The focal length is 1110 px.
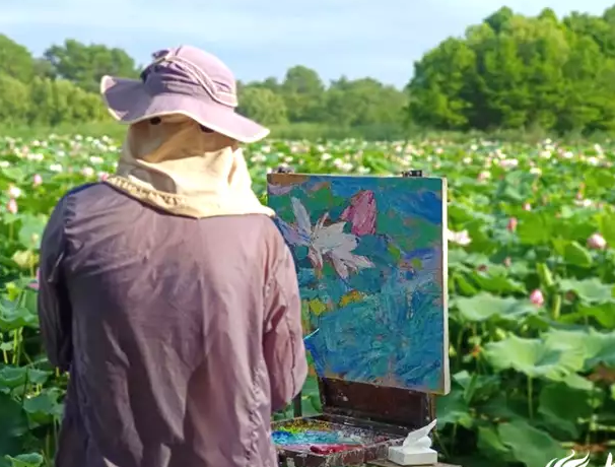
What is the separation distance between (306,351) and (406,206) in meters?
0.51

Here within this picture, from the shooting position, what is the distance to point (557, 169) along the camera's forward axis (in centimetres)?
1363

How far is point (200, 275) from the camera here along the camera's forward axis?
1741 millimetres

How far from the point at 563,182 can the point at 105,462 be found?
10.2 m

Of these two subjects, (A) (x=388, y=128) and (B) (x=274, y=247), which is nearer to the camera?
(B) (x=274, y=247)

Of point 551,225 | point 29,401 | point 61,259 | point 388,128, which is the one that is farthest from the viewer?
point 388,128

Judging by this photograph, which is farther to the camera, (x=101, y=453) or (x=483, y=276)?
(x=483, y=276)

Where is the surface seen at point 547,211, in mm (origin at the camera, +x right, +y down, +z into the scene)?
(1697, -154, 7828)

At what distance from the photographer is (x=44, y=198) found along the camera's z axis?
768 centimetres

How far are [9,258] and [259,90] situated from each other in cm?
6160

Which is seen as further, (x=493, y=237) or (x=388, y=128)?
(x=388, y=128)

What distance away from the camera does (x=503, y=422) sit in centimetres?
435

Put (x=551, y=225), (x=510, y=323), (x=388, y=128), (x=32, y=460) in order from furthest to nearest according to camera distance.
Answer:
(x=388, y=128)
(x=551, y=225)
(x=510, y=323)
(x=32, y=460)

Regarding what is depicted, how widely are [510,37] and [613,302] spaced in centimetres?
4855

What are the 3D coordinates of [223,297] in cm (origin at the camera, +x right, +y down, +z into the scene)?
(-13, 10, 176)

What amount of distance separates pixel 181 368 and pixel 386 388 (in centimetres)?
88

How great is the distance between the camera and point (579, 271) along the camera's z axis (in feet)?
20.0

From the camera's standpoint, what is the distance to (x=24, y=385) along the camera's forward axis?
12.1ft

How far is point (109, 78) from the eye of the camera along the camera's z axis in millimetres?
1870

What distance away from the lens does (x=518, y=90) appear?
4449cm

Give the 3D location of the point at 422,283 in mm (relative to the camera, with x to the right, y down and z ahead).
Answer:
(251, 109, 2417)

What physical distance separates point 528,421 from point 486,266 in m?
1.51

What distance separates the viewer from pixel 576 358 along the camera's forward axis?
13.1ft
